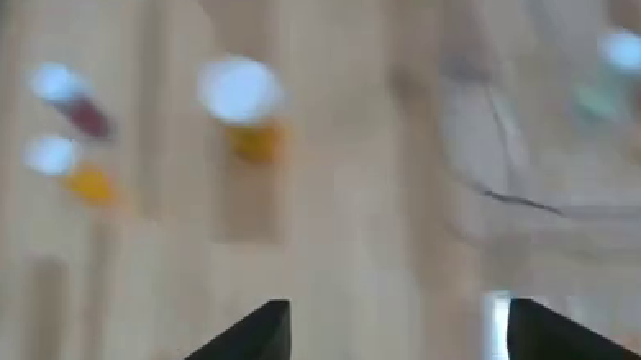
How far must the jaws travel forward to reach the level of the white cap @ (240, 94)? About 24.0 cm.
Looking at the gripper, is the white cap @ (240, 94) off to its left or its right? Left.
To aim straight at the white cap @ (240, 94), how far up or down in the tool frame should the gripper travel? 1.7 cm up.
